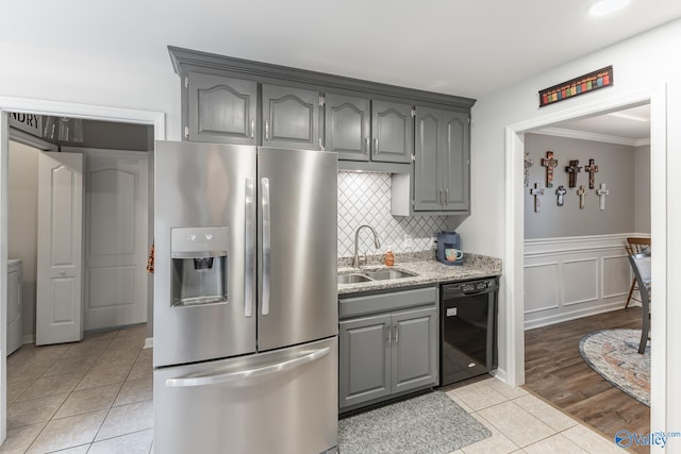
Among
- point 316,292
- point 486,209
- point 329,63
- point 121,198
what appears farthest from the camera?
point 121,198

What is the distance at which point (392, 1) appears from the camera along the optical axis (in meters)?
1.60

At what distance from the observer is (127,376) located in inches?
111

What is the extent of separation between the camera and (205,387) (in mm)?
1634

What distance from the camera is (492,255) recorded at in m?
2.87

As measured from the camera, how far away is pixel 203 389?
64.3 inches

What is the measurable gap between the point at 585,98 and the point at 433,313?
185cm

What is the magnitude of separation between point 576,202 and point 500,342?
2.62 metres

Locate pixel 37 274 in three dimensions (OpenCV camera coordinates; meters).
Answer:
(-3.28, 0.52, 3.41)

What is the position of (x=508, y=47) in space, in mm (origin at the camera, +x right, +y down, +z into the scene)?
(1090, -1169, 2049)

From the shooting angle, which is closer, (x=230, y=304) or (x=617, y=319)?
(x=230, y=304)

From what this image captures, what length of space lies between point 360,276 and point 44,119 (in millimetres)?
3580

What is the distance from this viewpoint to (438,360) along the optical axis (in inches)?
100

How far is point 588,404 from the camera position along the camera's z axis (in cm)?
241

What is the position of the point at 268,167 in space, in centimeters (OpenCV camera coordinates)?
(-40, -33, 176)

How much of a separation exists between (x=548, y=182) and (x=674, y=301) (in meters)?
2.53

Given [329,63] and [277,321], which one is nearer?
[277,321]

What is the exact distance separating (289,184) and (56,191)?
326 centimetres

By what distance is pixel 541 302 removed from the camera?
3.97 meters

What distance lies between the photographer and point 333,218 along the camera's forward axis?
1930mm

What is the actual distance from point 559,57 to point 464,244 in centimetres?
169

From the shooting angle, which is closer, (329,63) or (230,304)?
(230,304)

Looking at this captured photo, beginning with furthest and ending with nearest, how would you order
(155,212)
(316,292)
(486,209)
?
(486,209)
(316,292)
(155,212)
